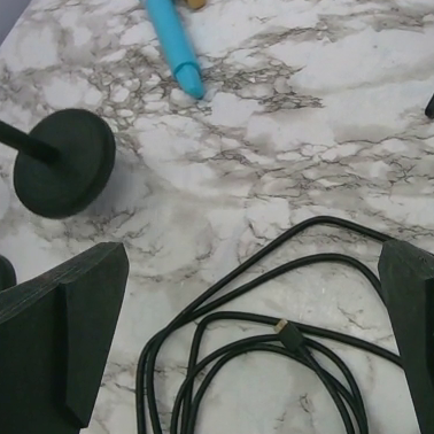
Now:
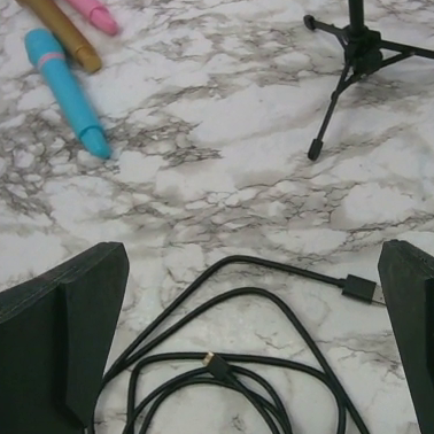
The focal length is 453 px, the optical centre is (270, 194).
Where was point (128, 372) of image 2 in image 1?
[193, 325]
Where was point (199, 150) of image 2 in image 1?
[298, 97]
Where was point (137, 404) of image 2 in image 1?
[199, 360]
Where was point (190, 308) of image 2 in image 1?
[267, 267]
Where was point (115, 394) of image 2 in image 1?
[178, 345]
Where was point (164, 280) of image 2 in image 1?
[244, 233]
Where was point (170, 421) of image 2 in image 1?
[231, 385]
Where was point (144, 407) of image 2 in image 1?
[206, 364]
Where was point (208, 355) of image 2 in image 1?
[281, 322]
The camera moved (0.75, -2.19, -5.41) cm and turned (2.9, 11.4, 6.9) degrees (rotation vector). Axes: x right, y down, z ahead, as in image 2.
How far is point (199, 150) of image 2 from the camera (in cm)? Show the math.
In image 1: (298, 97)
Lens distortion: small
Corrected for the turn = (298, 97) rotated by (-2.9, -11.4, -6.9) degrees = (197, 123)
Shift in y = 123 − 150 = -27 px
Pixels from centre = 123 − 194 = -71 px
Depth = (focal length × move down − pixels from centre × move ahead) / shift = (453 × (-2.19) − (-71) × (-5.41)) / (-27) = (-992.07 − 384.11) / (-27) = -1376.18 / (-27) = 51.0 cm
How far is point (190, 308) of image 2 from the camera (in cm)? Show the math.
In image 1: (267, 267)
Lens distortion: small
Corrected for the turn = (267, 267) rotated by (-2.9, -11.4, -6.9) degrees = (186, 298)
Shift in y = 298 − 308 = -10 px
Pixels from centre = 298 − 194 = 104 px
Depth = (focal length × move down − pixels from centre × move ahead) / shift = (453 × (-2.19) − 104 × (-5.41)) / (-10) = (-992.07 − (-562.64)) / (-10) = -429.43 / (-10) = 42.9 cm
